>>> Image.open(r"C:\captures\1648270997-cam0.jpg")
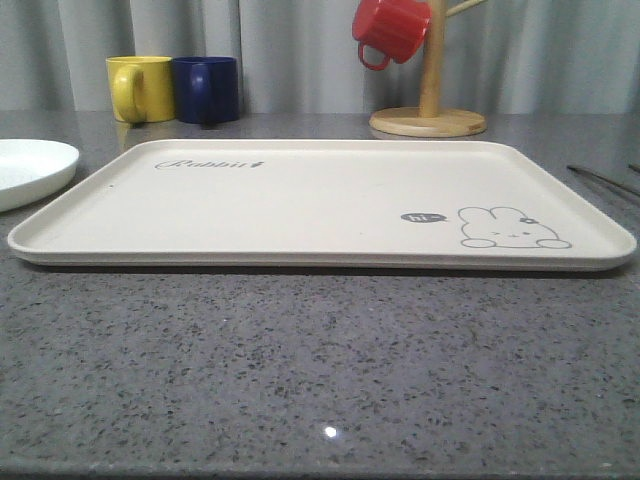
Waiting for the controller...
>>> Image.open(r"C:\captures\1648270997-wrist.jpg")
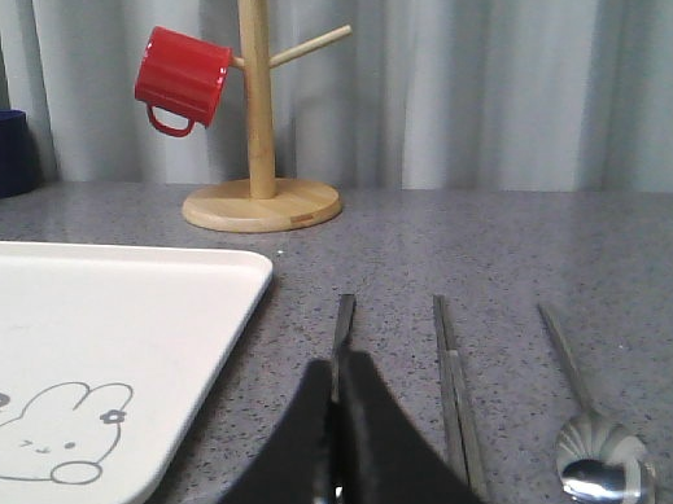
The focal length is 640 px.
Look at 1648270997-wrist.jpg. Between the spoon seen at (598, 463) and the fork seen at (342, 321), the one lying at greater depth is the fork.
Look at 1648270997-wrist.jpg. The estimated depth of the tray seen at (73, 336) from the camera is 367 mm.
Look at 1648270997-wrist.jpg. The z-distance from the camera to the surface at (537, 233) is 533 mm.
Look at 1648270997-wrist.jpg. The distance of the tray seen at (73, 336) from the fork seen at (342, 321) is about 156 mm.
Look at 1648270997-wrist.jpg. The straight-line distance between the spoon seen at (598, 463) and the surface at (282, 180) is 453 mm.
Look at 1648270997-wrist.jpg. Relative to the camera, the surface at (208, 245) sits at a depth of 510 mm.
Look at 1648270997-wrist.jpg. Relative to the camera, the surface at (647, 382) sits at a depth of 326 mm.
